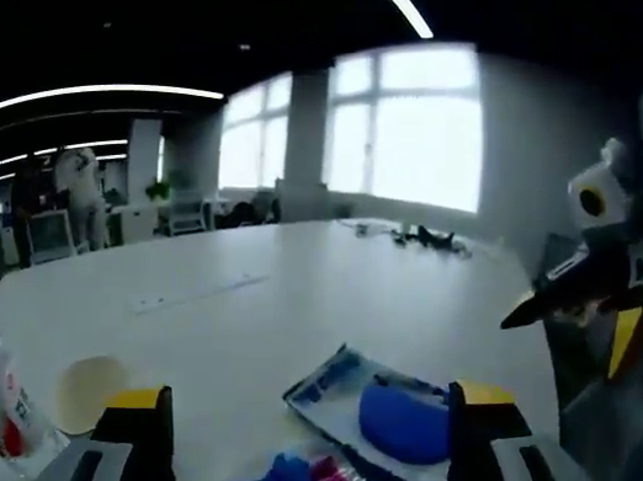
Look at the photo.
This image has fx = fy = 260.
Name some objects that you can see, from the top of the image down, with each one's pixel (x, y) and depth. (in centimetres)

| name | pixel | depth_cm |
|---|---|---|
| green potted plant | [157, 191] | 299.7 |
| office chair | [186, 210] | 298.8 |
| blue sponge | [399, 425] | 19.0 |

